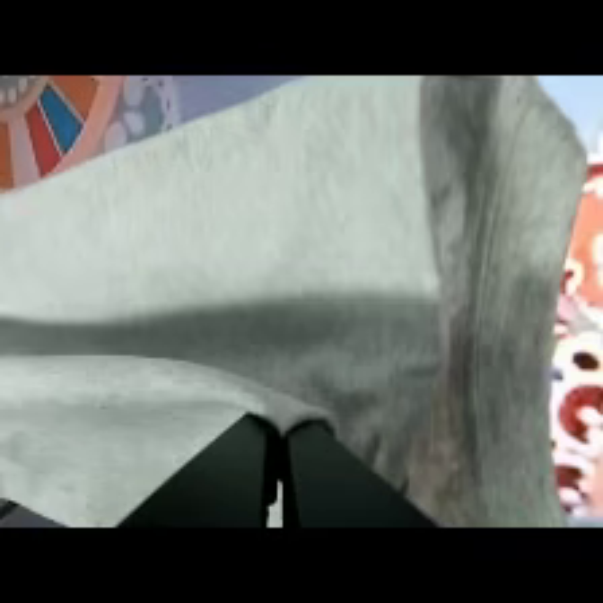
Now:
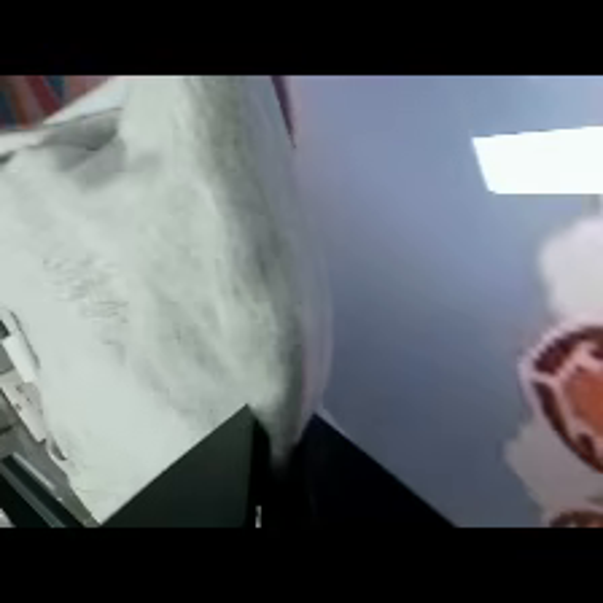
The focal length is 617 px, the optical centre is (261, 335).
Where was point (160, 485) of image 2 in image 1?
on the gripper
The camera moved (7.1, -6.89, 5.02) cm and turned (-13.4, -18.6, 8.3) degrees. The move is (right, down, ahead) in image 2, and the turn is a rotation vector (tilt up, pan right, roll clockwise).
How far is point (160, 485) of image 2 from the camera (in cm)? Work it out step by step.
In image 1: it moves with the camera, so can't triangulate
Depth ≈ 11.3 cm
